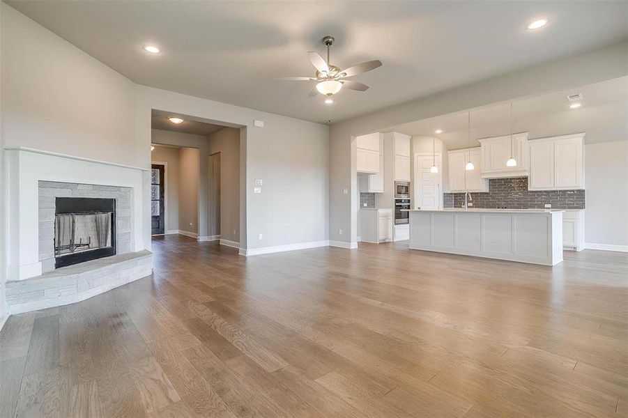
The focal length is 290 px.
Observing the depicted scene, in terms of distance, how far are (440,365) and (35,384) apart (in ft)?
8.04

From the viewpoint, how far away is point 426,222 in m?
6.59

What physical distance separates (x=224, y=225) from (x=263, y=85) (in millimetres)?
4038

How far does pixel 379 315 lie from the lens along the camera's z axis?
278 centimetres

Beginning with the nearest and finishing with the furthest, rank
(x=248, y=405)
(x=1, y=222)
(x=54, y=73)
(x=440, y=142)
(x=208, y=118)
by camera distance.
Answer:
1. (x=248, y=405)
2. (x=1, y=222)
3. (x=54, y=73)
4. (x=208, y=118)
5. (x=440, y=142)

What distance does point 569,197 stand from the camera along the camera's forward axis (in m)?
7.23

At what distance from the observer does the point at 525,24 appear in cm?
310

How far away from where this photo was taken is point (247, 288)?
3650 millimetres

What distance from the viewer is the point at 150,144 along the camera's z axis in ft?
15.7

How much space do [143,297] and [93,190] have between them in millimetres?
1600

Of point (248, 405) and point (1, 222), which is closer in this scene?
point (248, 405)

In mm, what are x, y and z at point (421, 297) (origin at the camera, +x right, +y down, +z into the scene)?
(1201, 987, 3301)

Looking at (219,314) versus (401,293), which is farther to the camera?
(401,293)

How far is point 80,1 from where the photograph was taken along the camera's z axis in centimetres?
276

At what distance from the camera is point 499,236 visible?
216 inches

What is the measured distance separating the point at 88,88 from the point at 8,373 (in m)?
3.37

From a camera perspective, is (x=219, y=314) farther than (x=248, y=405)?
Yes

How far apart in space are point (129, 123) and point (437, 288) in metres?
4.99

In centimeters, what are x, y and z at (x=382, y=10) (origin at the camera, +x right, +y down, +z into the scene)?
(66, -193, 287)

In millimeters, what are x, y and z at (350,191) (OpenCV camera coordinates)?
(854, -402, 6949)

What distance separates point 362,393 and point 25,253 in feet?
11.1

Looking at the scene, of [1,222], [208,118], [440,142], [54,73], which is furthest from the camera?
[440,142]

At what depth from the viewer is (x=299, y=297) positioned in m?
3.31
